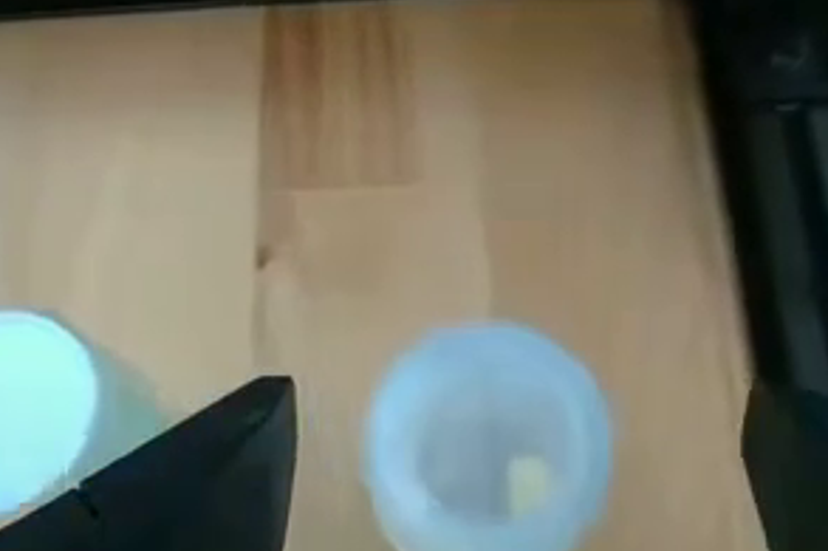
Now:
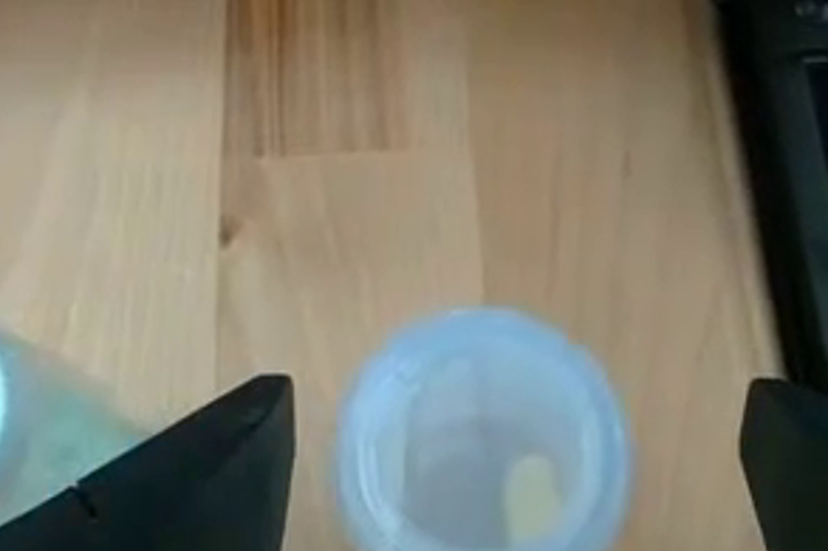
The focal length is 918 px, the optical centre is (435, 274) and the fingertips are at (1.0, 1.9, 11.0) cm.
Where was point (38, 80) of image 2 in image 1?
[94, 119]
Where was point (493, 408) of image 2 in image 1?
[498, 409]
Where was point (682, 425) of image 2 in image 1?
[664, 428]
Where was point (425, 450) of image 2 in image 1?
[439, 445]
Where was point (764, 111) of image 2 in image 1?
[742, 151]
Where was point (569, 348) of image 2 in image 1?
[564, 359]
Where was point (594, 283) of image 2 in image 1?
[589, 302]
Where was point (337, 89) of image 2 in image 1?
[361, 129]
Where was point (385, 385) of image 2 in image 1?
[405, 388]
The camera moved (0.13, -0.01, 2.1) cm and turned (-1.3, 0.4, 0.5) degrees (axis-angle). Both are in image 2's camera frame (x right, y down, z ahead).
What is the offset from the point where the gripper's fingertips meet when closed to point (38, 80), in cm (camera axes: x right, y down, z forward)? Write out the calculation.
Match in image 1: (94, 119)
Lens distortion: small
Without the rotation = (94, 119) rotated by (1.3, -0.4, -0.5) degrees = (84, 100)
Parallax in x = 84 - 38 = 46 px
Pixels from centre = 84 - 435 = -351 px
Depth = (focal length * move right - pixels from centre * move ahead) / parallax = (918 * 0.13 - (-351) * 2.1) / 46 = (119.34 - (-737.1)) / 46 = 856.44 / 46 = 18.6 cm
Right of the camera = (x - centre x) * depth / focal length = (38 - 435) * 18.6 / 918 = -8.0 cm
Down from the camera = (y - centre y) * depth / focal length = (80 - 274) * 18.6 / 918 = -3.9 cm
From the fingertips = (right, down, depth) - fingertips = (-8.0, -3.9, 18.6) - (1.0, 1.9, 11.0) = (-9.0, -5.8, 7.6) cm
Between the fingers? no
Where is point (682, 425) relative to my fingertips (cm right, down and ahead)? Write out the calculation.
Match in image 1: (664, 428)
Lens distortion: small
Without the rotation = (664, 428) rotated by (1.3, -0.4, -0.5) degrees = (658, 404)
Parallax in x = 658 - 682 = -24 px
Pixels from centre = 658 - 435 = 223 px
Depth = (focal length * move right - pixels from centre * move ahead) / parallax = (918 * 0.13 - 223 * 2.1) / (-24) = (119.34 - 468.3) / (-24) = -348.96 / (-24) = 14.5 cm
Right of the camera = (x - centre x) * depth / focal length = (682 - 435) * 14.5 / 918 = 3.9 cm
Down from the camera = (y - centre y) * depth / focal length = (425 - 274) * 14.5 / 918 = 2.4 cm
From the fingertips = (right, down, depth) - fingertips = (3.9, 2.4, 14.5) - (1.0, 1.9, 11.0) = (2.9, 0.5, 3.5) cm
Between the fingers? no
